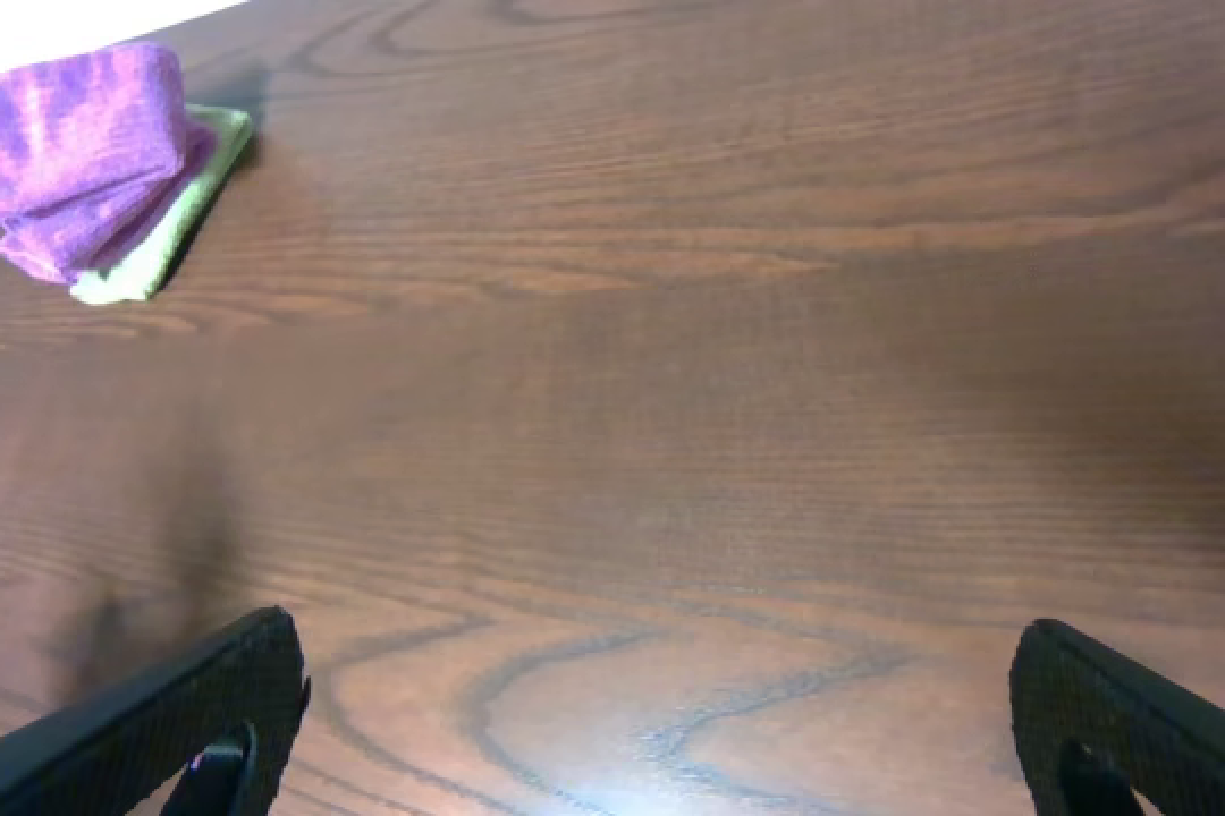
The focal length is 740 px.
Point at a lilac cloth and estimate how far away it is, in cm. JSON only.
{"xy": [80, 134], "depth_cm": 52.4}
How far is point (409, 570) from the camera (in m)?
0.384
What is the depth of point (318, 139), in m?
0.549
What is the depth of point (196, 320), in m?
0.523
